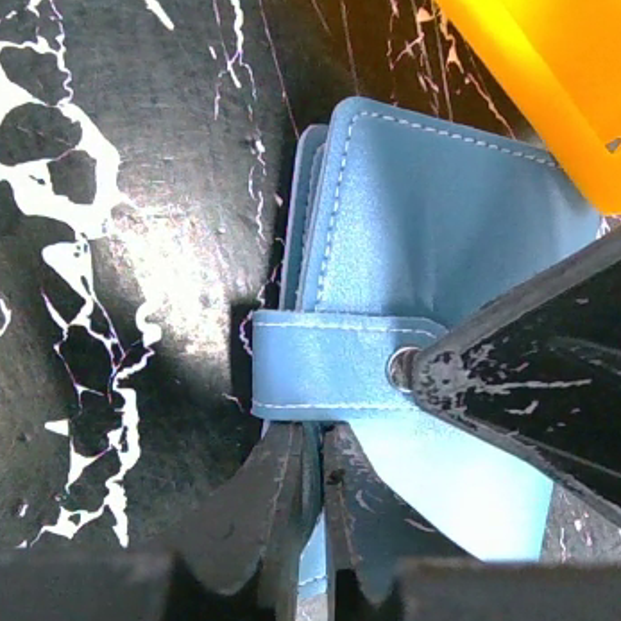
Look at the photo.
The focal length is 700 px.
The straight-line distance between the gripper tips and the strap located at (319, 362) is 1.9 centimeters.
